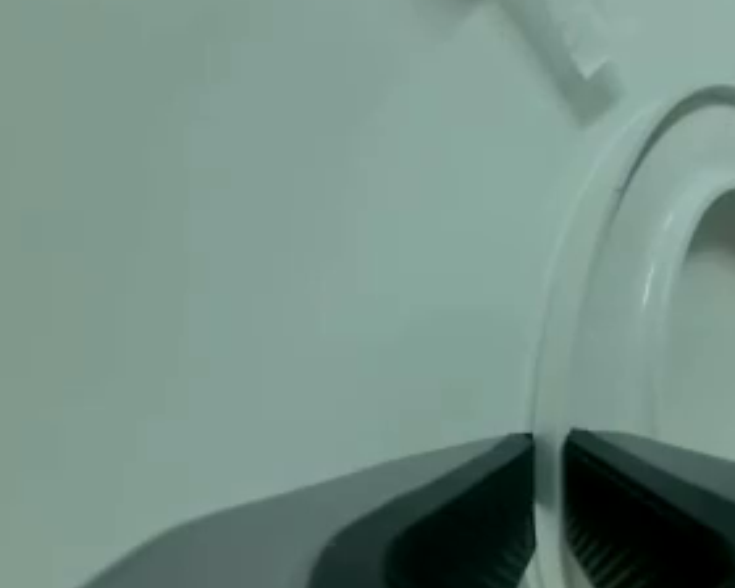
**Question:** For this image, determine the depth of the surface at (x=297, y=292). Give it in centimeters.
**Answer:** Approximately 34.1 centimeters.

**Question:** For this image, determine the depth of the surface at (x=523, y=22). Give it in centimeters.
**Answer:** Approximately 32.2 centimeters.

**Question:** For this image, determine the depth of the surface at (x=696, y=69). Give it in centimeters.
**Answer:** Approximately 40.9 centimeters.

